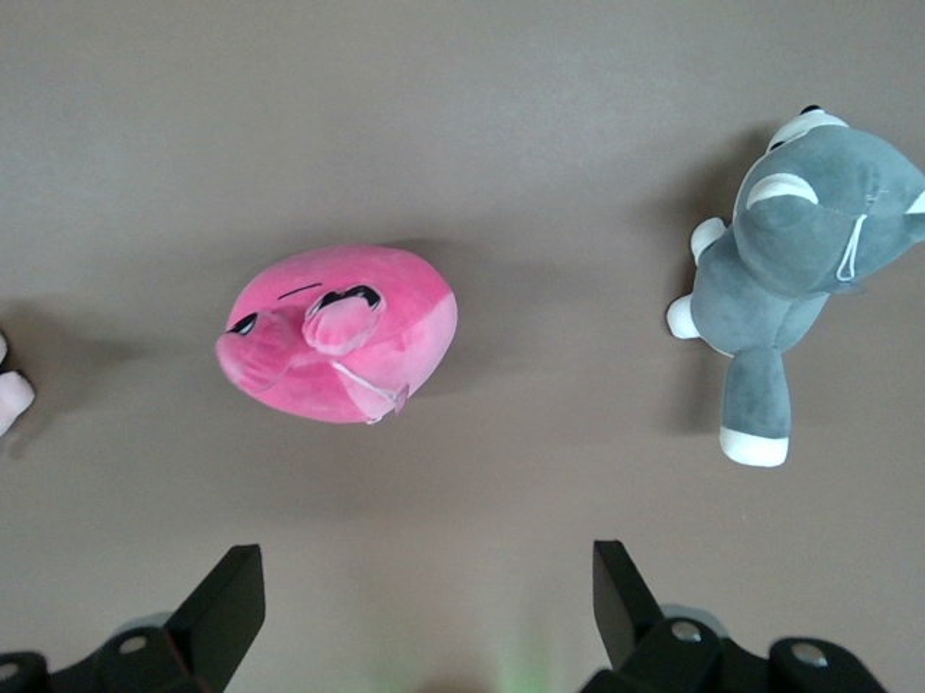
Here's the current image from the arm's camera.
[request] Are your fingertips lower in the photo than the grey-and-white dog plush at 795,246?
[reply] yes
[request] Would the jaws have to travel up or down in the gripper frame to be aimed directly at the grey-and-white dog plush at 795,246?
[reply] up
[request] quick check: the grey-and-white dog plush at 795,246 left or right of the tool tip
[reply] right
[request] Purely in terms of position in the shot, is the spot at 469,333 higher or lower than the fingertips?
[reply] higher
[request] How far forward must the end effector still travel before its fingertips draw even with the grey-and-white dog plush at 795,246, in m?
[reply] roughly 0.220 metres
